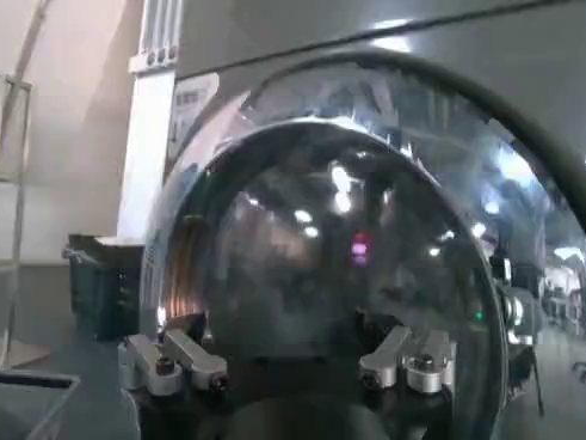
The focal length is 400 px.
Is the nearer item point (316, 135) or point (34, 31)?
point (316, 135)

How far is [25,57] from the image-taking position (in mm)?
1360

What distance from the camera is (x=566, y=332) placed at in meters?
0.297

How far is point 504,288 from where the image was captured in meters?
0.315

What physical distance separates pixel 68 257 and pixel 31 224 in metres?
1.595

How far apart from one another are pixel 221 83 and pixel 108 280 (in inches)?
54.47

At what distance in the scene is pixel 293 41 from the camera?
0.479m

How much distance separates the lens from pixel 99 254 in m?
1.665

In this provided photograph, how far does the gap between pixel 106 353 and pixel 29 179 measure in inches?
30.75

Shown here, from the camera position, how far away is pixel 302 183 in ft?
1.586

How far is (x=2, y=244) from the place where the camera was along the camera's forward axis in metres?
2.759

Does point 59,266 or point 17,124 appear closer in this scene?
point 17,124

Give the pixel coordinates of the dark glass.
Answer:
[357, 252]

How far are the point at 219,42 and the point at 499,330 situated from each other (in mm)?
495

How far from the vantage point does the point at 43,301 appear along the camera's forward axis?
2.195 meters

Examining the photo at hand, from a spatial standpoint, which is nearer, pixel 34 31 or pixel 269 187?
pixel 269 187

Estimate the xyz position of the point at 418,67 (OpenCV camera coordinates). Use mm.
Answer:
(114, -139, 371)

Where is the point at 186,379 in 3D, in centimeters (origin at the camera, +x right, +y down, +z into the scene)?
(-4.0, 5.9, 14.3)
